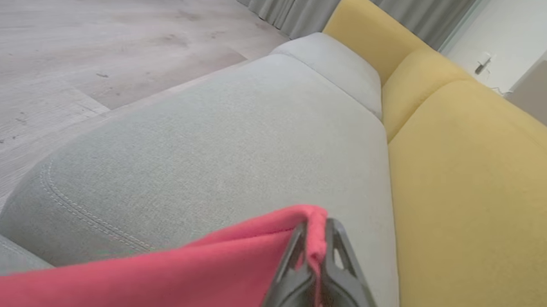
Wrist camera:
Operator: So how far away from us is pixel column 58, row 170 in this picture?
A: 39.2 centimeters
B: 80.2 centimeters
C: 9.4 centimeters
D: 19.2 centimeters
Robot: A
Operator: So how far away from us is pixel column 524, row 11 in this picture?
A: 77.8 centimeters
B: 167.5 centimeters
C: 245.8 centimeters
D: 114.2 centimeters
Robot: B
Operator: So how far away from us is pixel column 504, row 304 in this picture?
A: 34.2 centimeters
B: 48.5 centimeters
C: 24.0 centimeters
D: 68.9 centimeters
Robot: A
